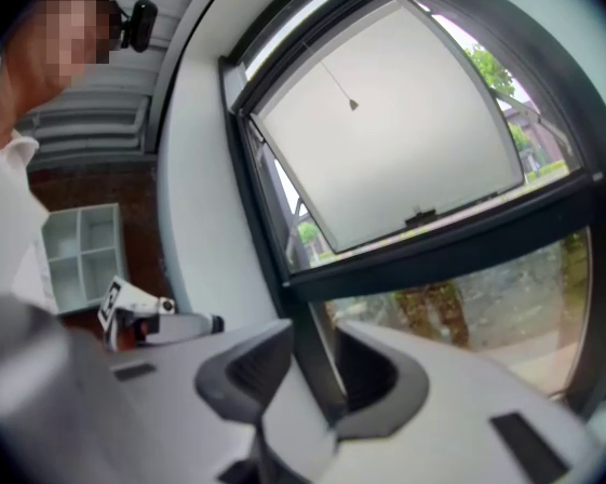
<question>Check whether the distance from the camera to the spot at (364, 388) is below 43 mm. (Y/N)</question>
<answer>N</answer>
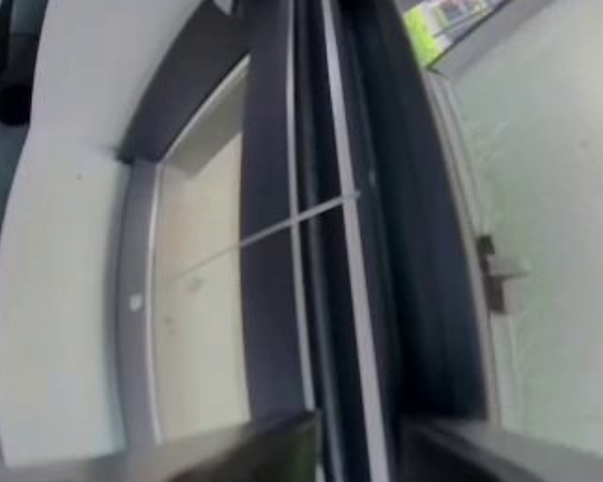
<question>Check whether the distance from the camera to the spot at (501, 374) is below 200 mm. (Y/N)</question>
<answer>N</answer>
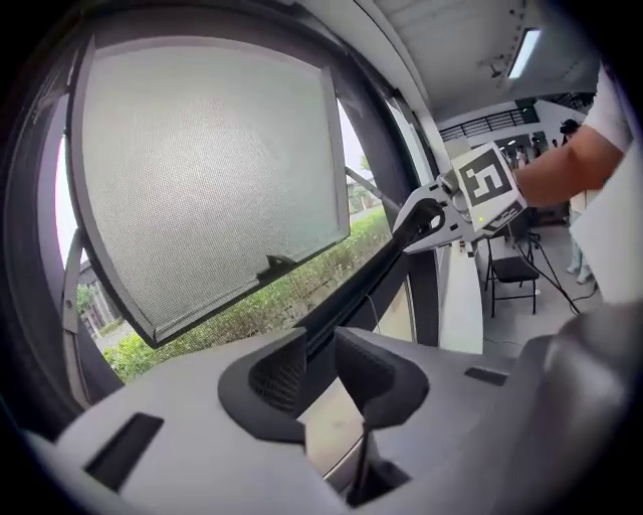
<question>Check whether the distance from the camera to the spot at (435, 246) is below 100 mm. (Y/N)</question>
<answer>N</answer>
